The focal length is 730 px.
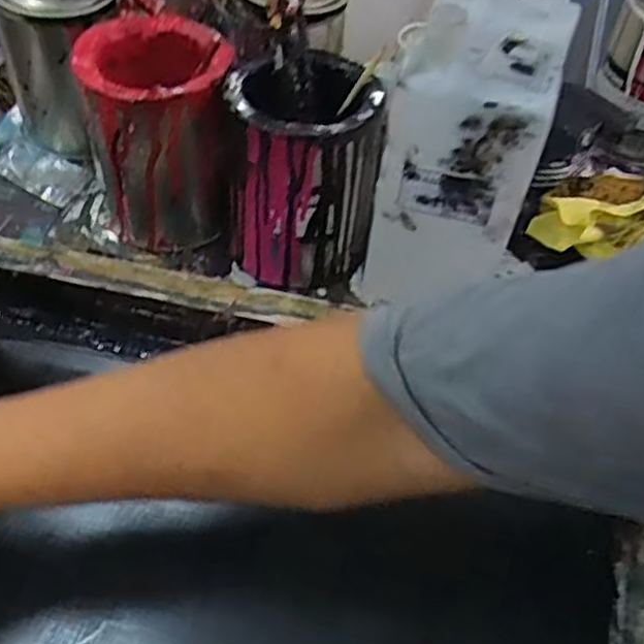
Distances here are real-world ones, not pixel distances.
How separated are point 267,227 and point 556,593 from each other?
31.8 centimetres

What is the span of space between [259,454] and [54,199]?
0.423m

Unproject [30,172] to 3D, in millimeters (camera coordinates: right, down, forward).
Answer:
(-265, -136, 669)

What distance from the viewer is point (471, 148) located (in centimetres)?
44.7

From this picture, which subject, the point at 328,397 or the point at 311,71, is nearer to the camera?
the point at 328,397

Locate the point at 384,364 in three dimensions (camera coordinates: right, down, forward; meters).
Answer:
(0.027, 0.018, 0.313)

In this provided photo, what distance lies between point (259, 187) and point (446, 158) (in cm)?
13.4

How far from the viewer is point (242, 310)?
0.483m

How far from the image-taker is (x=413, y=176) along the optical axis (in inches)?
18.69

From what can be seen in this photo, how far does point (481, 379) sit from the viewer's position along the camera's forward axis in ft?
0.954

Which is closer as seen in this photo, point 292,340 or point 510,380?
point 510,380

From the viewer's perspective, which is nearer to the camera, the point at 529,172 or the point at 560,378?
the point at 560,378

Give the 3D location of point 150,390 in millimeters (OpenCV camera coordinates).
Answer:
(-79, 32, 339)

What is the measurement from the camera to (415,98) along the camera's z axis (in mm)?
434

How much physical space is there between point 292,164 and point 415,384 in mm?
231

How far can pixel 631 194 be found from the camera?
0.588m

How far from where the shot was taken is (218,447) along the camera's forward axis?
0.332 meters

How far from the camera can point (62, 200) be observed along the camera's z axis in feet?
2.150

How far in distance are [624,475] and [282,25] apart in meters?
0.385

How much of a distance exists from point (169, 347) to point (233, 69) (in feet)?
0.665

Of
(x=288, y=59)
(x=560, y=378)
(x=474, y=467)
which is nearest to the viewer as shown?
(x=560, y=378)

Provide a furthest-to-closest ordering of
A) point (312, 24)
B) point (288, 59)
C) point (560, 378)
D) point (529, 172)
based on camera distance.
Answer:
point (312, 24) > point (288, 59) > point (529, 172) > point (560, 378)

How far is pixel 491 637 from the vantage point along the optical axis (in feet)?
1.510
